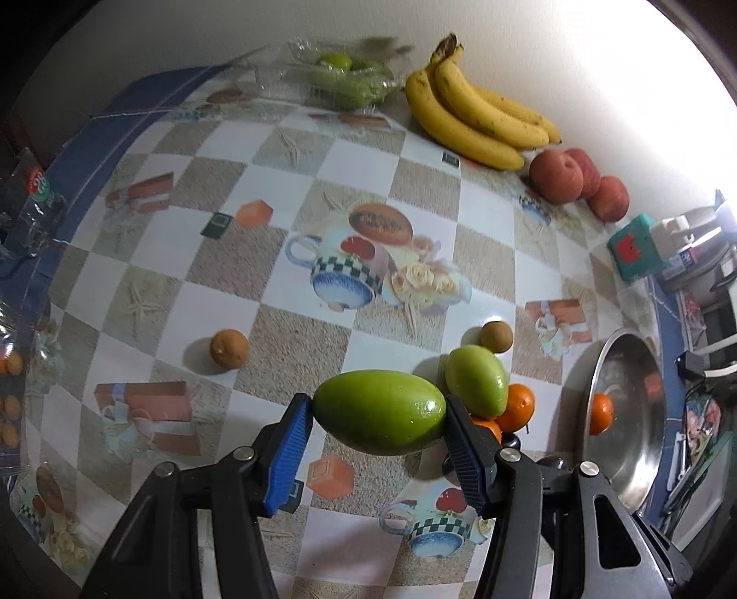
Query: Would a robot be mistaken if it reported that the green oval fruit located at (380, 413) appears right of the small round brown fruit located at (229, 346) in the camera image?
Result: No.
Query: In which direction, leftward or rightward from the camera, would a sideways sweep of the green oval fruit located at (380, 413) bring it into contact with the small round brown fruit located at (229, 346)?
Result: Leftward.
